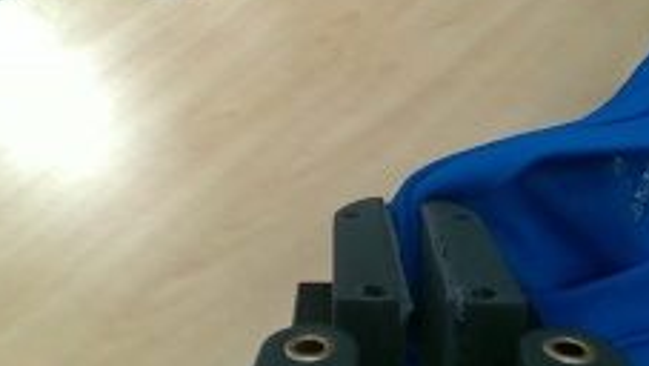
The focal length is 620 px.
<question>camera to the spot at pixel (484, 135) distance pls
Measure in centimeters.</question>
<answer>28.9</answer>
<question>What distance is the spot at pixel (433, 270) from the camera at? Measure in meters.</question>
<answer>0.091</answer>
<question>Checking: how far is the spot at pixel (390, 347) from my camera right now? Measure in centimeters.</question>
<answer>7.9</answer>
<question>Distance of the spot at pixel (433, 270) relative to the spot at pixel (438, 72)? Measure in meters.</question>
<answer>0.244</answer>
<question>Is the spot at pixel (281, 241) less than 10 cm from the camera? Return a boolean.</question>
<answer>false</answer>
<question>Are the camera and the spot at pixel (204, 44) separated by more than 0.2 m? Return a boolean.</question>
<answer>true</answer>
